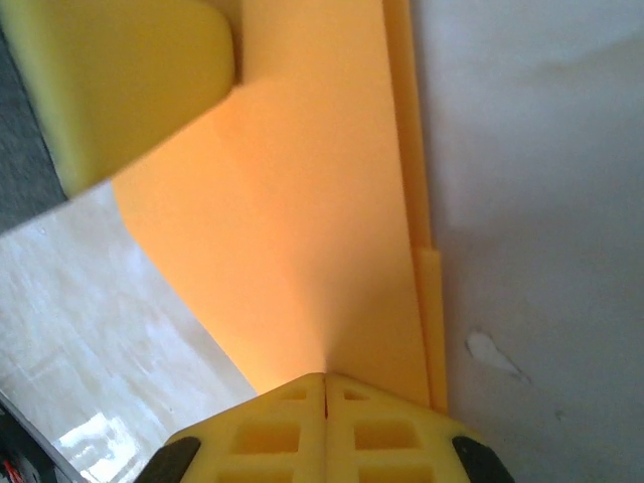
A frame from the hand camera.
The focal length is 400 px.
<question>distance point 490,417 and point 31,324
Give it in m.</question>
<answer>0.239 m</answer>
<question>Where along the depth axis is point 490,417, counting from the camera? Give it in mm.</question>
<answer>72 mm</answer>
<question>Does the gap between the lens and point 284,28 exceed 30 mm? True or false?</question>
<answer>true</answer>
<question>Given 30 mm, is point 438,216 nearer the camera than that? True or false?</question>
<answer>false</answer>
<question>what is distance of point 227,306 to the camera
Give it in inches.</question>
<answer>4.2 in</answer>
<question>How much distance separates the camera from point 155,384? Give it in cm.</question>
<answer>14.8 cm</answer>
